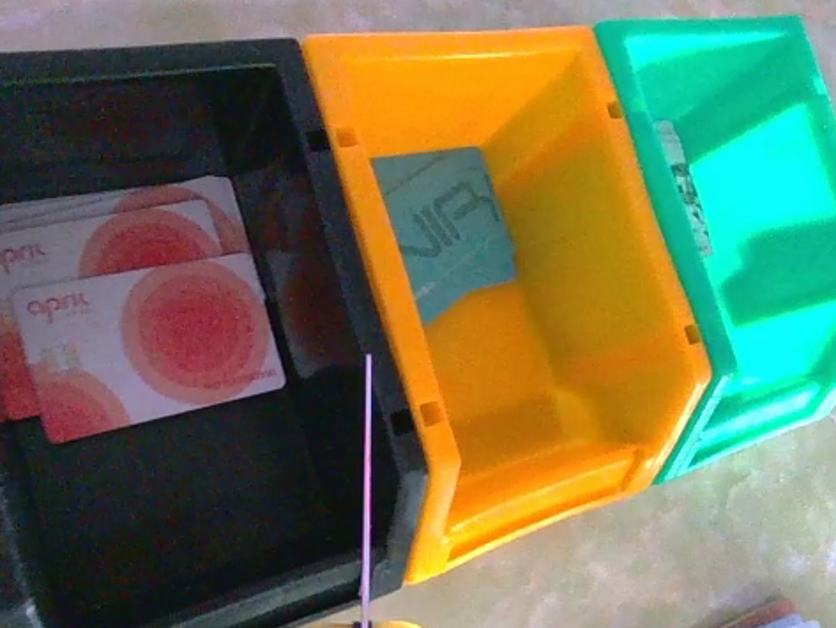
Planning a pinch grasp: is the card near (x=167, y=340) narrower than the 10 centimeters finger gap? (Y/N)
=> Y.
Give me the depth of the card near (x=167, y=340). Report lengths in cm.
=> 25.0 centimeters.
